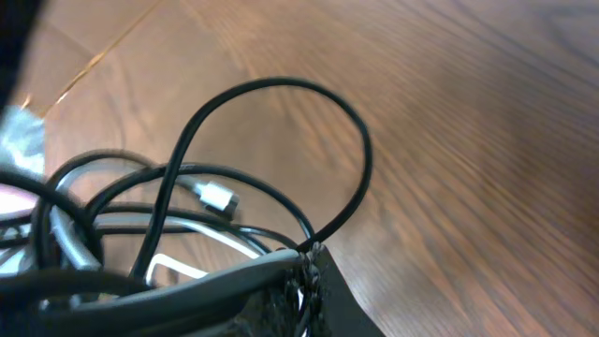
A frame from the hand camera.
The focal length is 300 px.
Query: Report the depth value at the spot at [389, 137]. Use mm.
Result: about 301 mm
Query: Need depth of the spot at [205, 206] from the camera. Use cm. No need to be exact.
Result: about 37 cm
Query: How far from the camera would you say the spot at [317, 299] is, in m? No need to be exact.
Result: about 0.06 m
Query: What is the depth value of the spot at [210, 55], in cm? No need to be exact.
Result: about 52 cm
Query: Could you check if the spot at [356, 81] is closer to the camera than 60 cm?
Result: yes
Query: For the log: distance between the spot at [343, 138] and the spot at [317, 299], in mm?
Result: about 272 mm
